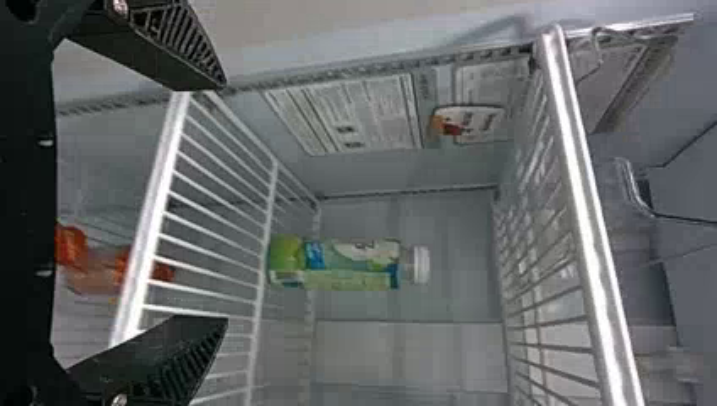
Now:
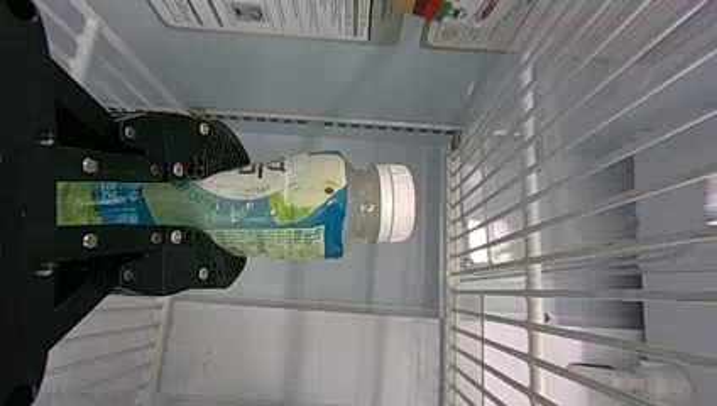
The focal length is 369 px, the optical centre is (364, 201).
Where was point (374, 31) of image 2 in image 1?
[424, 143]
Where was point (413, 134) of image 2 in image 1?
[466, 192]
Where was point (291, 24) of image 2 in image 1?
[378, 146]
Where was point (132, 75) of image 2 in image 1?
[290, 183]
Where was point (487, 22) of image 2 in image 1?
[489, 130]
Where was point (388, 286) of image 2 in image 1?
[461, 303]
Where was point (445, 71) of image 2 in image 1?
[474, 155]
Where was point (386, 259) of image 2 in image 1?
[457, 283]
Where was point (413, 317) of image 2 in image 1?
[481, 323]
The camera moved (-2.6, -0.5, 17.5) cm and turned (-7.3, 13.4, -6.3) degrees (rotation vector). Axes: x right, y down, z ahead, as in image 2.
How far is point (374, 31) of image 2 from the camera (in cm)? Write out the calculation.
Match in image 1: (424, 143)
Lens distortion: small
Without the rotation = (424, 143) rotated by (7.3, -13.4, 6.3) degrees = (346, 97)
Shift in y = 97 - 31 = 66 px
Pixels from centre = 97 - 201 = -104 px
Depth = (focal length * move down - pixels from centre * move ahead) / shift = (369 * (-0.5) - (-104) * 17.5) / 66 = (-184.5 - (-1820)) / 66 = 1635.5 / 66 = 24.8 cm
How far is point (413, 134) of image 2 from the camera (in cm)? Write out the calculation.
Match in image 1: (466, 192)
Lens distortion: small
Without the rotation = (466, 192) rotated by (7.3, -13.4, 6.3) degrees = (381, 152)
Shift in x = 381 - 413 = -32 px
Pixels from centre = 381 - 364 = 17 px
Depth = (focal length * move right - pixels from centre * move ahead) / shift = (369 * (-2.6) - 17 * 17.5) / (-32) = (-959.4 - 297.5) / (-32) = -1256.9 / (-32) = 39.3 cm
